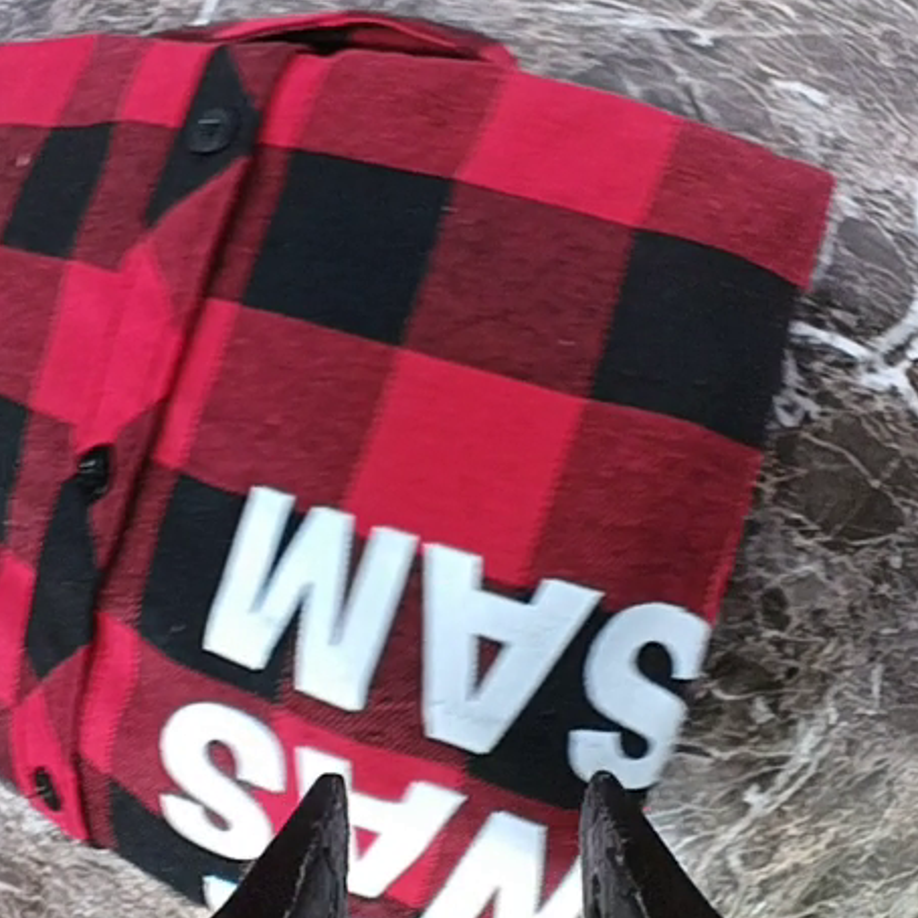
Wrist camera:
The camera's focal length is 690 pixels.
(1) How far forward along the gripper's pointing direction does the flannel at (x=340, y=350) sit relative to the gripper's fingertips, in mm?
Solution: Along the tool axis, the flannel at (x=340, y=350) sits beyond the tool tip by 75 millimeters.
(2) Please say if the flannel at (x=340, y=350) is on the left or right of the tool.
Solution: In this image, the flannel at (x=340, y=350) sits on the gripper's left.
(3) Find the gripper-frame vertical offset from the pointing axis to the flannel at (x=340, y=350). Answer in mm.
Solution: The TCP, moving up or down in the gripper frame to center on the flannel at (x=340, y=350), needs to go 45 millimeters up.
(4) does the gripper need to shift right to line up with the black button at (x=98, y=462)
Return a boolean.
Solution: false
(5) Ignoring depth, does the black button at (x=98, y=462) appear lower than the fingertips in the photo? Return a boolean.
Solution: False.
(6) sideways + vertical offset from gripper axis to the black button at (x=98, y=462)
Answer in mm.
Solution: To center the black button at (x=98, y=462) on the tool axis, the gripper moves 87 millimeters to the left and 21 millimeters up.
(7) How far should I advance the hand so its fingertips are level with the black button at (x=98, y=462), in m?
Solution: Projected onto the approach axis, the distance from the fingertips to the black button at (x=98, y=462) comes to 0.071 meters.
